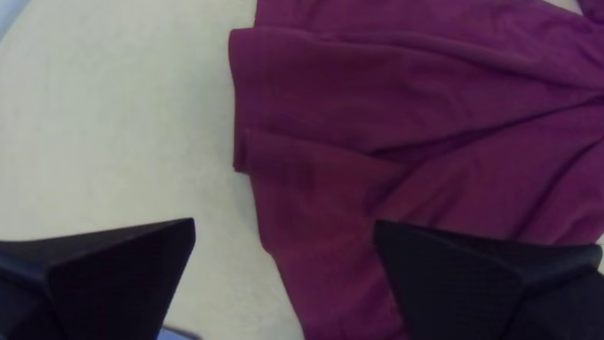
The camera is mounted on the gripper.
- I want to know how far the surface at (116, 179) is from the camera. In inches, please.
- 8in
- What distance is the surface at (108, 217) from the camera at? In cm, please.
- 19cm
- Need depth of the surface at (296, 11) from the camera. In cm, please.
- 18cm
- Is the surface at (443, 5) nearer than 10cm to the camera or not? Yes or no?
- No
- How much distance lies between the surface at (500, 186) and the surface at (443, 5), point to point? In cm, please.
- 13cm
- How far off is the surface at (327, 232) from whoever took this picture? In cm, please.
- 18cm
